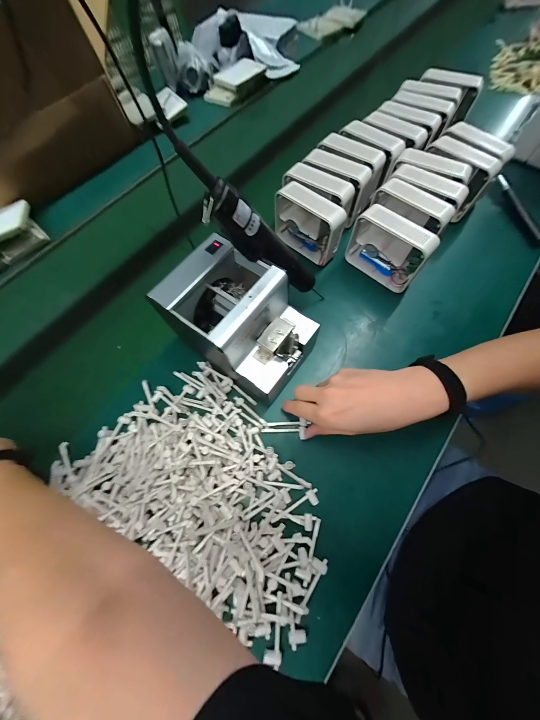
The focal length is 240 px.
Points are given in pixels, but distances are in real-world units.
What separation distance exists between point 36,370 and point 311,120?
1011 mm

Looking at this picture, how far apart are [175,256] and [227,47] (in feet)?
2.365

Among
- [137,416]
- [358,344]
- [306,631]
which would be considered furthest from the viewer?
[358,344]

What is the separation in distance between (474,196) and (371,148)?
21.3 centimetres

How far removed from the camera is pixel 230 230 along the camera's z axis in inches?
10.09

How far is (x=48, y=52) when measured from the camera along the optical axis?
1.729 ft

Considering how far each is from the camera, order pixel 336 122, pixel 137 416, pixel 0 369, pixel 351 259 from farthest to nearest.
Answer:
pixel 336 122 > pixel 0 369 > pixel 351 259 > pixel 137 416

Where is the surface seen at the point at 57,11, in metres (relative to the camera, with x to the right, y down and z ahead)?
(-0.420, -0.688, 0.476)

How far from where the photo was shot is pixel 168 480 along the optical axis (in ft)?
1.034

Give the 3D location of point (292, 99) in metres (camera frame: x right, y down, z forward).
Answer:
(0.100, -1.164, 1.075)

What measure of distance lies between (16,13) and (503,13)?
1389 mm

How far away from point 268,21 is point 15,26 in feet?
2.336

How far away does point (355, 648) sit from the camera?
39.1 centimetres

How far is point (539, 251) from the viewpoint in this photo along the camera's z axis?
0.459 metres

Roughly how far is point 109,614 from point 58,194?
80.3 centimetres

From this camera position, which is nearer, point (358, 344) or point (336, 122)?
point (358, 344)

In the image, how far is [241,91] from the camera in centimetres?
71.6

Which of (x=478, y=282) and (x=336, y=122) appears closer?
(x=478, y=282)

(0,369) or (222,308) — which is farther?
(0,369)

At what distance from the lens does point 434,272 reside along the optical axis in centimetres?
45.0

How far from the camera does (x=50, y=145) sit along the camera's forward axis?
1.700ft

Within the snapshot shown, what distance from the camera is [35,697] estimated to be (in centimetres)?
12.4

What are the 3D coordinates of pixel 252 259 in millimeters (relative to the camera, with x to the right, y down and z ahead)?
(-21, -123, 297)
